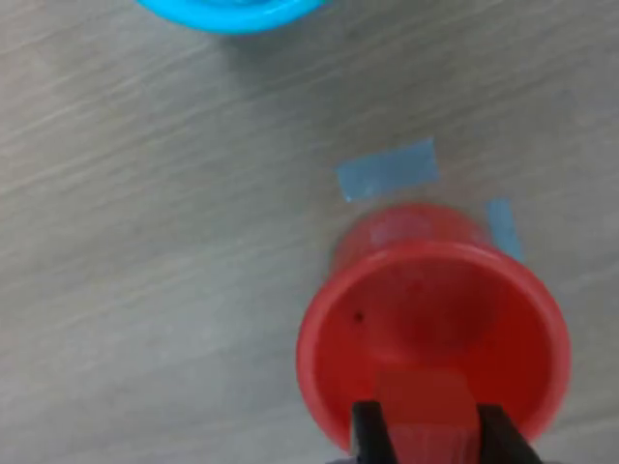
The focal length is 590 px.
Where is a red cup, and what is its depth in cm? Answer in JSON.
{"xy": [405, 308], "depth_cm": 27.8}
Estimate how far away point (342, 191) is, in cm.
26.8
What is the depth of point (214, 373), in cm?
30.4
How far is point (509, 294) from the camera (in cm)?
24.4
